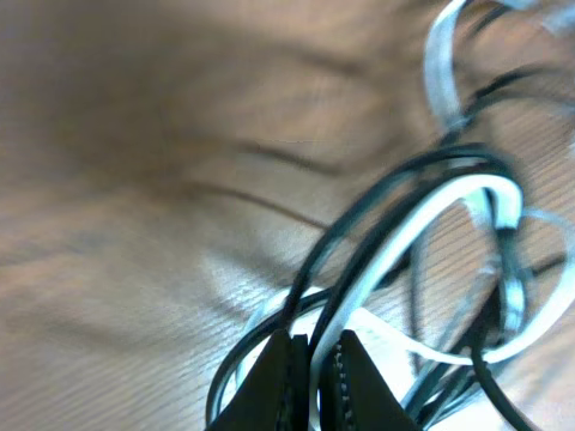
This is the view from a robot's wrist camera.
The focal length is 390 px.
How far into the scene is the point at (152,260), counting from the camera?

18.5 cm.

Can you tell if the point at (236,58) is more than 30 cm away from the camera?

Nope.

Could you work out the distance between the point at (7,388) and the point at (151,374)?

5.9 cm.

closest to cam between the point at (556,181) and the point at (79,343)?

The point at (79,343).

